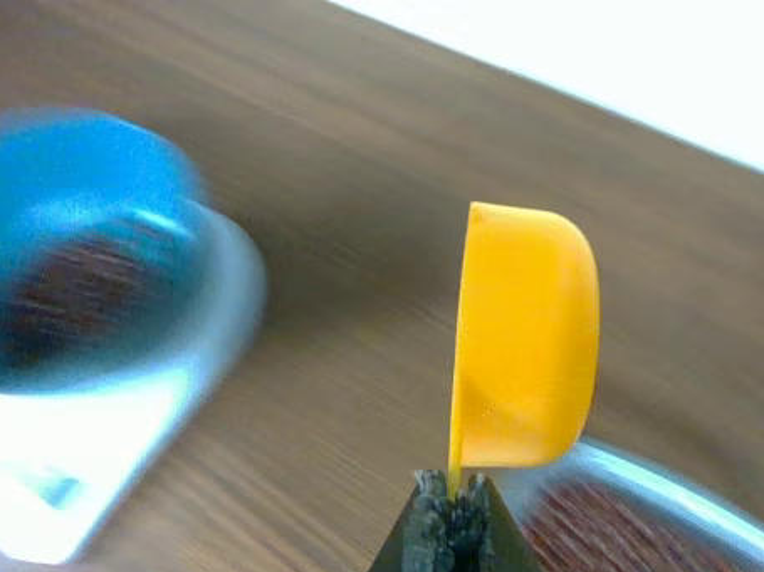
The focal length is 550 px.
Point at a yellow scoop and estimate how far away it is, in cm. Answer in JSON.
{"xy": [526, 358], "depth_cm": 10.3}
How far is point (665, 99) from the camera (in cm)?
42.9
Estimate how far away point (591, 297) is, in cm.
11.1
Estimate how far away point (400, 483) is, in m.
0.322
